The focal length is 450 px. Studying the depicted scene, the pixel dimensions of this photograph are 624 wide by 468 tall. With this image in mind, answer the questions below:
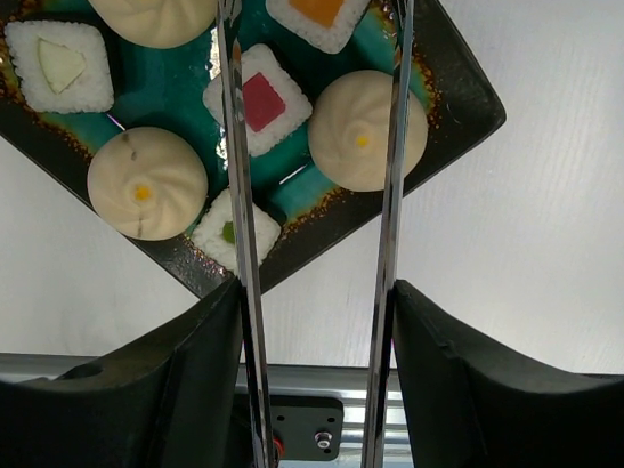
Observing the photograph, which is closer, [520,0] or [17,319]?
[520,0]

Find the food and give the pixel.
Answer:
[366, 129]

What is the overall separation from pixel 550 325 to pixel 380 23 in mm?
246

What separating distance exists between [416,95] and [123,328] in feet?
0.84

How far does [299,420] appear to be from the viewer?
1.200 feet

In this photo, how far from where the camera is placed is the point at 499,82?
23.4 cm

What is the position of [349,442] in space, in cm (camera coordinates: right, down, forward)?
(3.2, 17.8, 38.0)

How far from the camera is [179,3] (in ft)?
0.59

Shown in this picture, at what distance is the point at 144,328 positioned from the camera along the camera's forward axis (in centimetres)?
32.4

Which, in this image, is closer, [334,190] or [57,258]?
[334,190]

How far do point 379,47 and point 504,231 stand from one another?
143 mm

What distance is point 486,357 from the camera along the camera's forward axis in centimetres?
7.9

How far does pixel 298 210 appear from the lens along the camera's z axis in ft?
0.84

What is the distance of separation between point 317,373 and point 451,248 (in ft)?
0.48

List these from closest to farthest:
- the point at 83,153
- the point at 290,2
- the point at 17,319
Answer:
the point at 290,2 → the point at 83,153 → the point at 17,319

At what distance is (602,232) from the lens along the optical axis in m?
0.28

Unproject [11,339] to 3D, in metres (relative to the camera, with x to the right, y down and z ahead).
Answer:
(-0.220, 0.077, 0.331)

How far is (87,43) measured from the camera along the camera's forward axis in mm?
196
